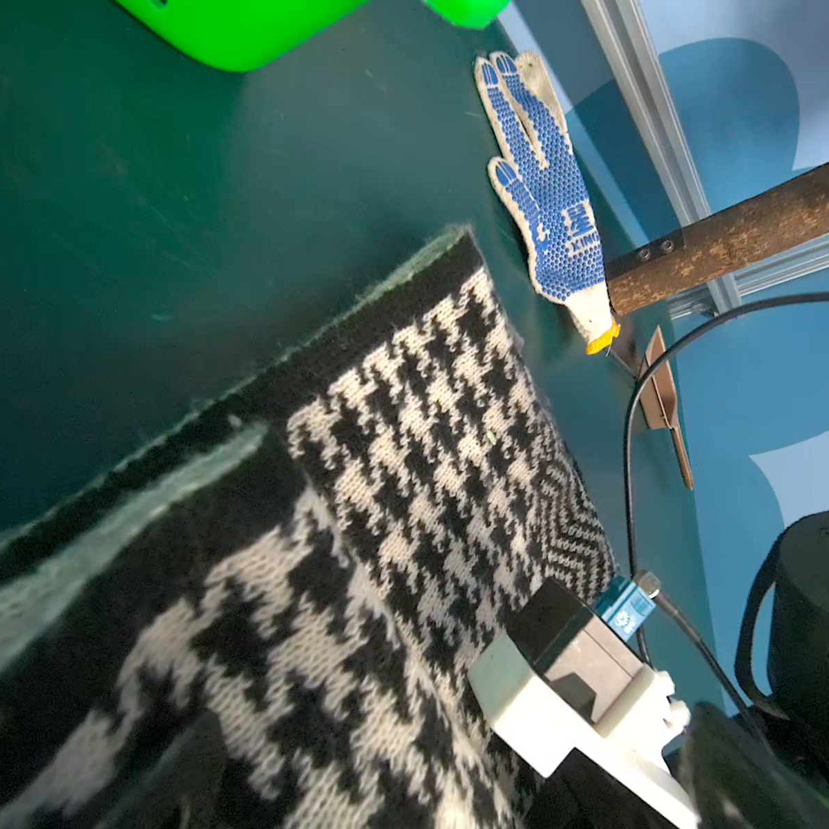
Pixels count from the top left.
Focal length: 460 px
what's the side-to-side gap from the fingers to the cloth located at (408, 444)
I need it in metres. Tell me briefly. Just about 0.017 meters to the left.
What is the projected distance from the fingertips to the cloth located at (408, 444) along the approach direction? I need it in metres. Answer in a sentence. I'd say 0.098 meters.
